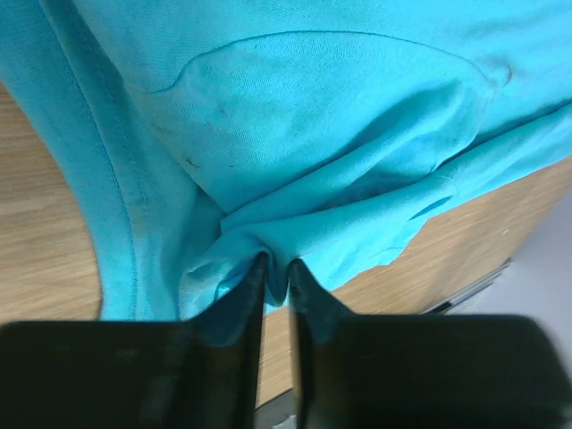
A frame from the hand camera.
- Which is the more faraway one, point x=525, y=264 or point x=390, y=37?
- Point x=525, y=264.
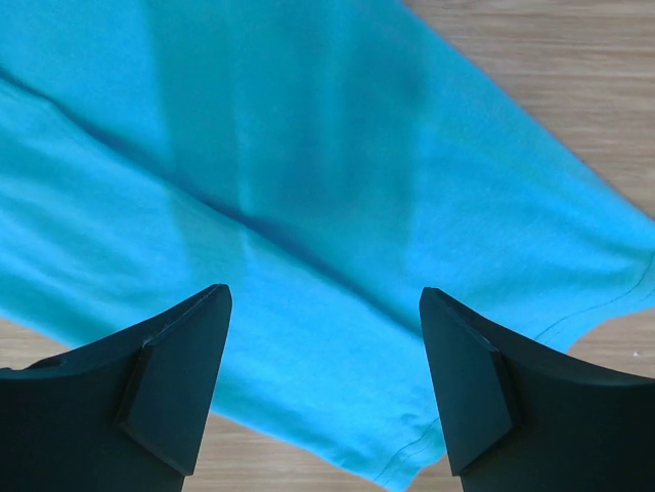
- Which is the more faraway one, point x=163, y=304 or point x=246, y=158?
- Point x=163, y=304.
